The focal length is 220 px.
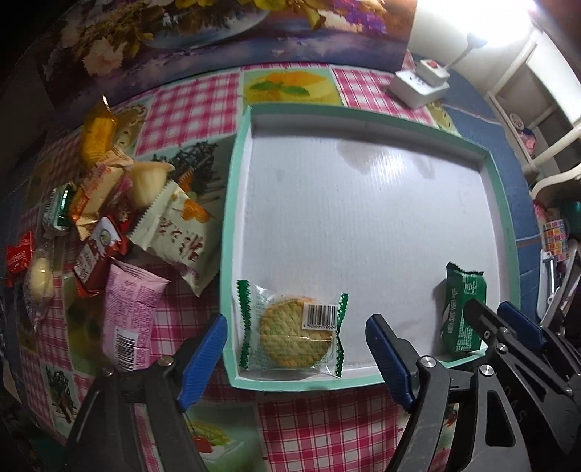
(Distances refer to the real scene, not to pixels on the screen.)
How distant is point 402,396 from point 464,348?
14.1cm

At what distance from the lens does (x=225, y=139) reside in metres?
0.20

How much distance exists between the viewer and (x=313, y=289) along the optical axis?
0.571 feet

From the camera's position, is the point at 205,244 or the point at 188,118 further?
the point at 188,118

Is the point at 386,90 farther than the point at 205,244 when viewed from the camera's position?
Yes

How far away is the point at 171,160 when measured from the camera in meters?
0.20

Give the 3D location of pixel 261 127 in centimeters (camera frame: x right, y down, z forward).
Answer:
(-3.3, -13.2, 20.2)

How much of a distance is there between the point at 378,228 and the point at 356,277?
0.162 ft

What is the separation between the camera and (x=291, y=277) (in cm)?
17.5

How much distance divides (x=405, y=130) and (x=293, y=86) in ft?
0.48

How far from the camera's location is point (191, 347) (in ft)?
0.27

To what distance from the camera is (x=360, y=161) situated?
200 millimetres

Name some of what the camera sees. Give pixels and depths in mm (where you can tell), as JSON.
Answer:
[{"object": "pink packet", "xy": [129, 316], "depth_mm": 136}, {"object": "teal-rimmed white tray", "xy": [232, 203], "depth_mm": 158}, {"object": "clear-wrapped round biscuit", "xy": [294, 332]}, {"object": "green snack packet", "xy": [463, 312]}]

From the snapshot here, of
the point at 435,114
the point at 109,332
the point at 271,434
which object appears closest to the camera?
the point at 109,332

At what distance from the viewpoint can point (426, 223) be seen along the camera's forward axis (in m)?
0.19

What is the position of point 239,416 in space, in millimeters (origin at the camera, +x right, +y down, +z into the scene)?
(-48, 142, 154)

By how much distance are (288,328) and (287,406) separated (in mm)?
79

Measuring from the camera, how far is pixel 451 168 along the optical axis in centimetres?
20.9
